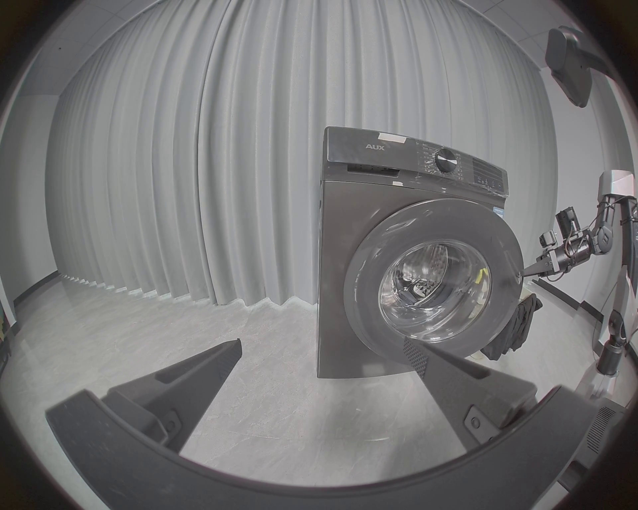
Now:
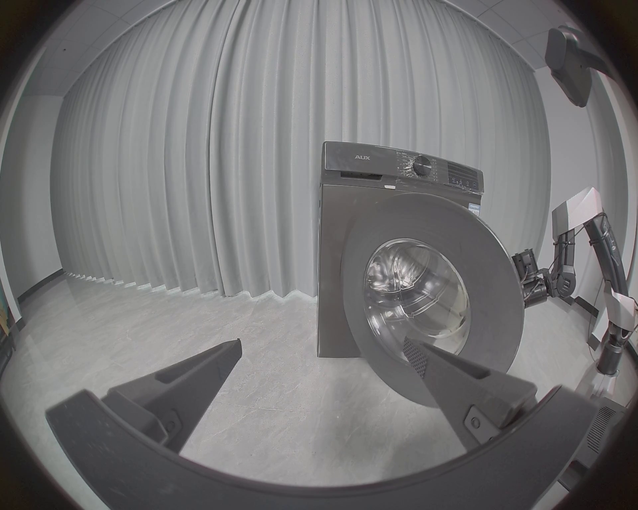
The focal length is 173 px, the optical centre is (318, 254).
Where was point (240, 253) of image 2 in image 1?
[232, 258]
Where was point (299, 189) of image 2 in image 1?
[297, 188]
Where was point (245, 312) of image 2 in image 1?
[238, 323]
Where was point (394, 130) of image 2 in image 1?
[402, 123]
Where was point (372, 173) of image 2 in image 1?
[387, 167]
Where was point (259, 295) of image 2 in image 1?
[253, 303]
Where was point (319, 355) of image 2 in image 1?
[319, 374]
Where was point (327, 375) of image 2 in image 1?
[328, 398]
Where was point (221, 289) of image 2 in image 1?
[213, 297]
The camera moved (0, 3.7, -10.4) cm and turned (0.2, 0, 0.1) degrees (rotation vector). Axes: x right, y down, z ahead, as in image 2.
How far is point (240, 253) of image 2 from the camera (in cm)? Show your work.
Same point in image 1: (232, 258)
Lens distortion: small
Corrected for the turn = (232, 258) rotated by (-0.2, 0, -0.1) degrees = (232, 259)
Disparity in x = 232 - 240 = -8 px, too small to triangulate
Estimated depth: about 109.3 cm
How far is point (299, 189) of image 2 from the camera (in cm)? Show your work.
Same point in image 1: (297, 188)
Lens distortion: small
Corrected for the turn = (297, 188) rotated by (-0.2, 0, -0.1) degrees = (297, 189)
Disparity in x = 297 - 299 = -2 px, too small to triangulate
Estimated depth: about 97.3 cm
